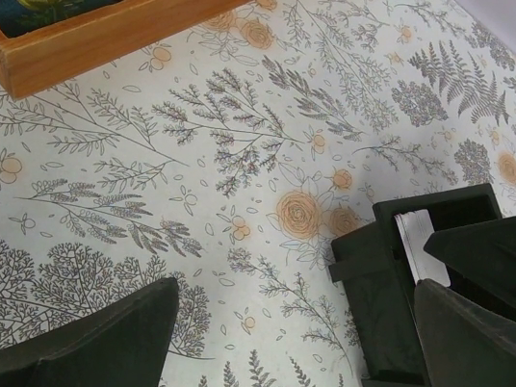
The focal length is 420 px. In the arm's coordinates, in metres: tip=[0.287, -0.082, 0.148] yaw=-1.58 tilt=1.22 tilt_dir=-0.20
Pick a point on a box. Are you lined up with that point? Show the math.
Box: pixel (33, 60)
Where the gripper would land if lowered vertically: (199, 321)
Offset right in the picture ≈ -0.113 m
Offset up in the picture ≈ 0.136 m
Picture right, in the arm's axes = (cos(yaw), sin(yaw)) = (cos(-1.58), sin(-1.58)) = (-0.009, -1.000)
Picture up, in the arm's axes = (-sin(yaw), cos(yaw)) = (1.000, -0.009)
Move = offset right * picture right + offset up * picture up = -0.113 * (-0.009, -1.000) + 0.136 * (1.000, -0.009) = (0.137, 0.112) m
Goal = tip + move = (0.287, -0.082) + (0.137, 0.112) = (0.424, 0.030) m
Distance to move = sqrt(0.137^2 + 0.112^2) = 0.177 m
Lined up (within 0.02 m)? 0.177 >= 0.02, so no
